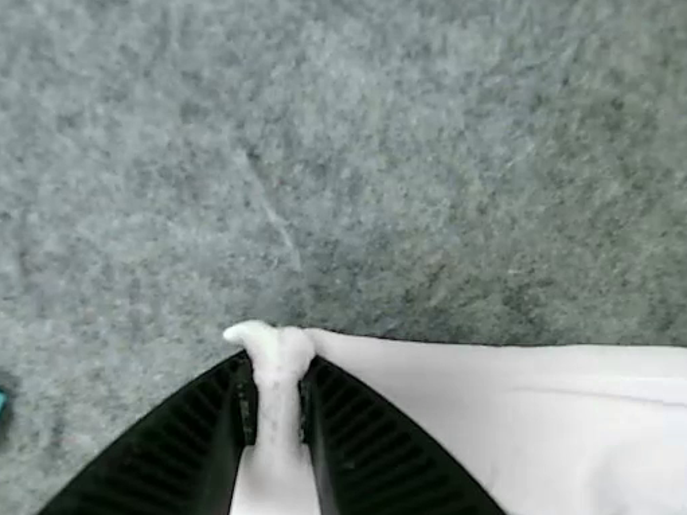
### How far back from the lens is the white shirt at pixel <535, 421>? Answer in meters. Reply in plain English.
The range from the camera to the white shirt at pixel <535, 421> is 0.129 m.

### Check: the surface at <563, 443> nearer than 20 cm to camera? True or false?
true

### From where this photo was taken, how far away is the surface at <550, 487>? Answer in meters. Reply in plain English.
From where the picture was taken, the surface at <550, 487> is about 0.132 m away.

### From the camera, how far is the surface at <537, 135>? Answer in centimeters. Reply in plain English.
The distance from the camera to the surface at <537, 135> is 11.8 cm.

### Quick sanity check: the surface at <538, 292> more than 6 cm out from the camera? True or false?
true

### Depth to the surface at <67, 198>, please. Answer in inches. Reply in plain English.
The range from the camera to the surface at <67, 198> is 4.3 in.

